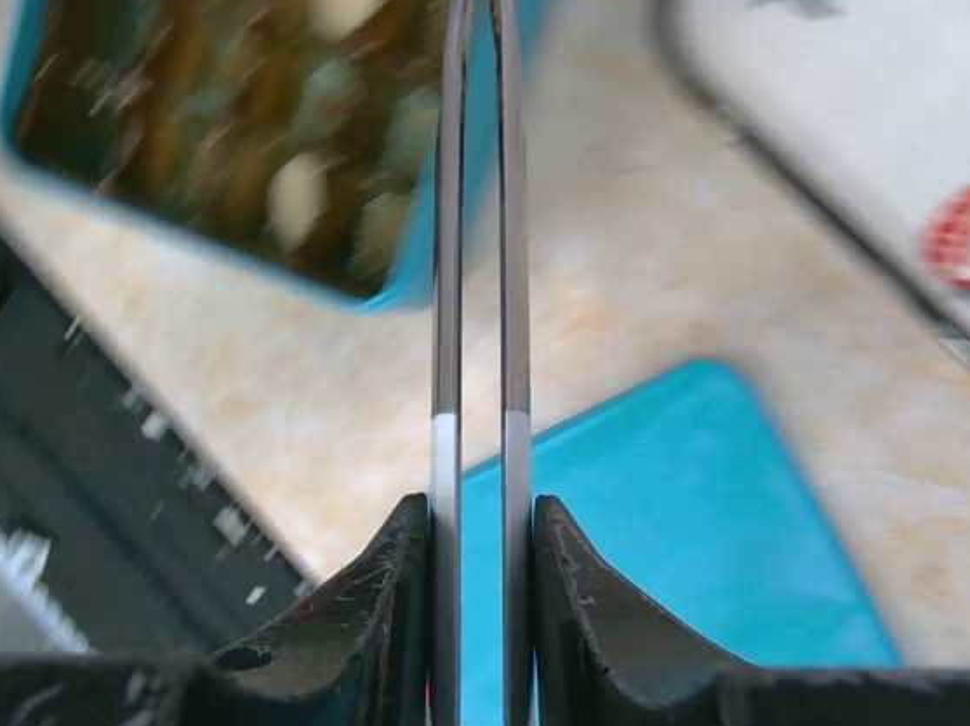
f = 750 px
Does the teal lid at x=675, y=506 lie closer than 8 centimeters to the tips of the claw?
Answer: no
